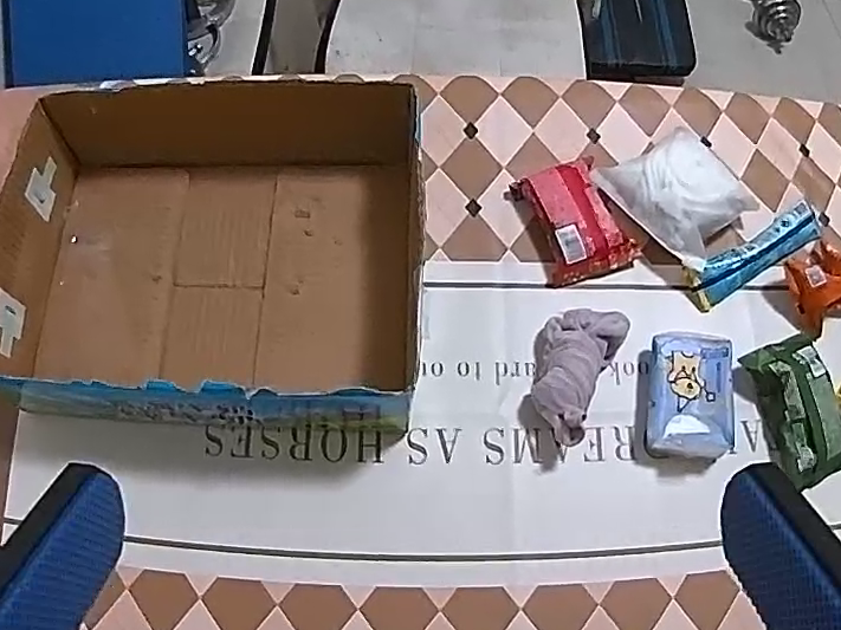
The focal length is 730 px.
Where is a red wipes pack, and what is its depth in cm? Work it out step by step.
Position in the image: (583, 239)
Opposite edges: (554, 166), (598, 275)
Apparent size = √((598 − 554)² + (275 − 166)²) = 118 px
True size ≈ 10.1 cm
Depth = focal length × true size ÷ apparent size = 730 × 10.1 ÷ 118 = 62.5 cm
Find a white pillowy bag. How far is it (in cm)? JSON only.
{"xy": [675, 186], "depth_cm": 59.9}
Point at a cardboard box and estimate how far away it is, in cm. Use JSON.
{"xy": [189, 249], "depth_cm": 60.7}
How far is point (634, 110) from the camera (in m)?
0.698
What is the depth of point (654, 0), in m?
1.617
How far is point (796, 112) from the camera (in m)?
0.710
